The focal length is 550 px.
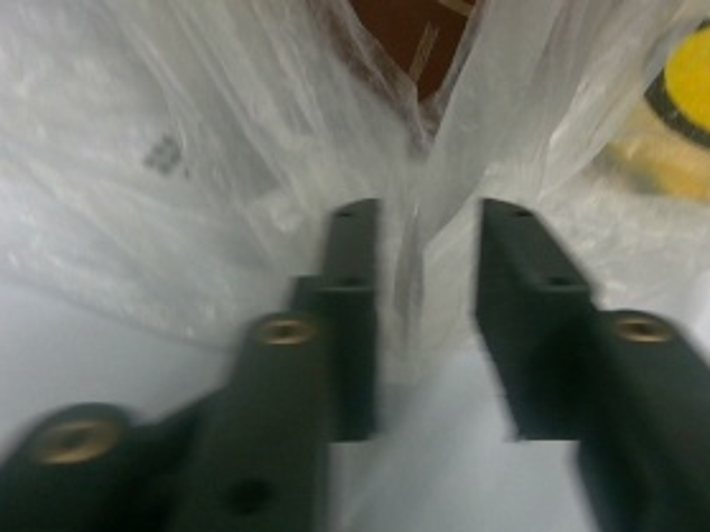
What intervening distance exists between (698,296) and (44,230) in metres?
0.160

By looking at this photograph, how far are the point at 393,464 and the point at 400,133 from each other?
6.7 centimetres

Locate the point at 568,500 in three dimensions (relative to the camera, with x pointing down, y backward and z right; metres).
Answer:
(0.048, -0.111, 0.044)

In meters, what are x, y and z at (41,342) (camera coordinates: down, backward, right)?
(0.014, -0.108, -0.059)

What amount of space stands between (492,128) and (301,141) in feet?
0.127

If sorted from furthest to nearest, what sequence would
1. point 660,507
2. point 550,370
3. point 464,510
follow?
point 464,510, point 550,370, point 660,507

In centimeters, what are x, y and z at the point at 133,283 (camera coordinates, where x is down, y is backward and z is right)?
(0.3, -10.8, -4.2)

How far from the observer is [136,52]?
0.116 m

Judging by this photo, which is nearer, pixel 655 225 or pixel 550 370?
pixel 550 370

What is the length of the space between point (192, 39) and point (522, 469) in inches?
4.40

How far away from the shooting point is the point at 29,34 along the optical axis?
11.3cm

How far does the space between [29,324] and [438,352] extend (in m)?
0.079

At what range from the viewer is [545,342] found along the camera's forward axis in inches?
2.71

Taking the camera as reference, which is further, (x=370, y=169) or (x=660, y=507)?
(x=370, y=169)

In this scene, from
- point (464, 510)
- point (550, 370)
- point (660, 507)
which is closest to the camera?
point (660, 507)

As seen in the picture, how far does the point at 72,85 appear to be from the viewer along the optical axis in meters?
0.114

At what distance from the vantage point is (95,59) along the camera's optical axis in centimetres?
11.5

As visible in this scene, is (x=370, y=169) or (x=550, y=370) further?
(x=370, y=169)

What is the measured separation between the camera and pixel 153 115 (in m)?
0.116

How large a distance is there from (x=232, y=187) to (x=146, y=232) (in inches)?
0.73

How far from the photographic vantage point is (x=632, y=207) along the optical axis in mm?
123

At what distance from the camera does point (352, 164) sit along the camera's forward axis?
114 mm

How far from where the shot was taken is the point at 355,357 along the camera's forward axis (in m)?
0.070
